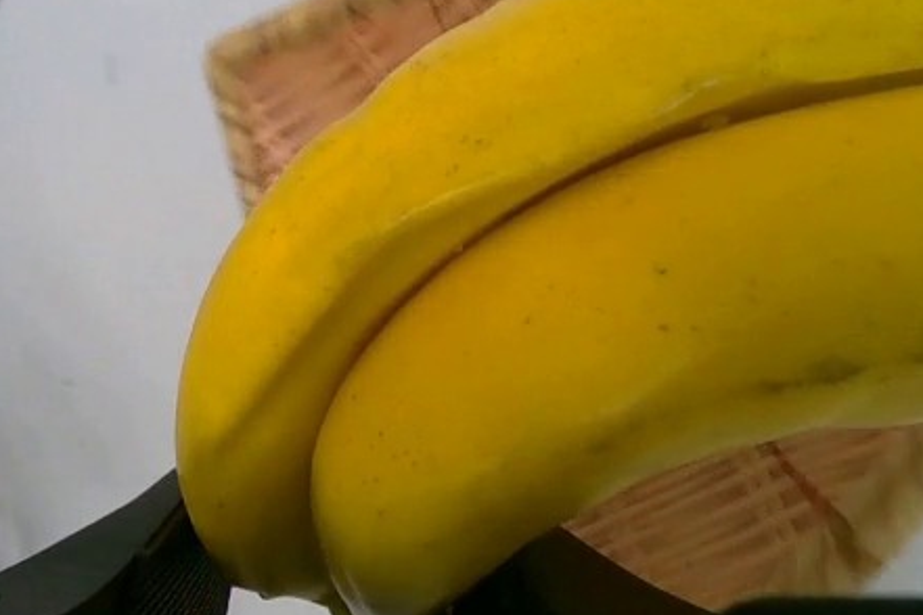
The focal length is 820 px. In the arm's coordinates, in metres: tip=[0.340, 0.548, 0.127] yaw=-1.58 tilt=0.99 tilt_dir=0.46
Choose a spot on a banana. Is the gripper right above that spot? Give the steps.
Banana: at (827, 266)
Spot straight below the gripper: (565, 399)
Error right in the image ≈ 0.082 m
Error up in the image ≈ 0.028 m
Image right, in the arm's axes = (cos(yaw), sin(yaw)) = (cos(-1.58), sin(-1.58)) = (-0.009, -1.000)
Image up, in the arm's axes = (-sin(yaw), cos(yaw)) = (1.000, -0.009)
Move = error right · image right + error up · image up = 0.082 · (-0.009, -1.000) + 0.028 · (1.000, -0.009) = (0.027, -0.082) m
Target = tip + move = (0.340, 0.548) + (0.027, -0.082) = (0.367, 0.466) m
Length of the move = √(0.027² + (-0.082)²) = 0.086 m
Lined up (within 0.02 m)? 0.086 ≥ 0.02, so no
